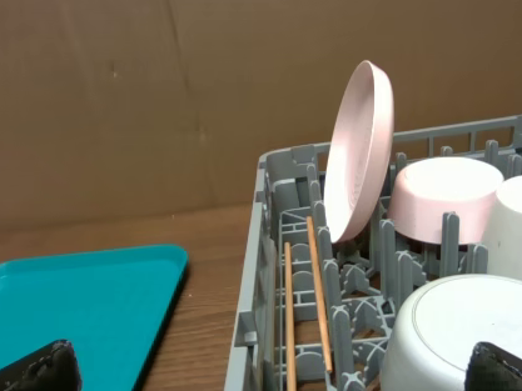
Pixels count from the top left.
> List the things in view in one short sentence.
There is a gray dish rack holding a pink plate, a pink bowl, white dishes and two chopsticks, with a teal tray beside it on a wooden surface.
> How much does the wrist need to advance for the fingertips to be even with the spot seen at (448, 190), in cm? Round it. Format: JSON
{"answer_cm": 27}
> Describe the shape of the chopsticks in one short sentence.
They are long, thin and straight.
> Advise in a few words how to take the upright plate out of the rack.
Pinch its top rim and lift straight up.
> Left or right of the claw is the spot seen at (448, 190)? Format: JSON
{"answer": "right"}
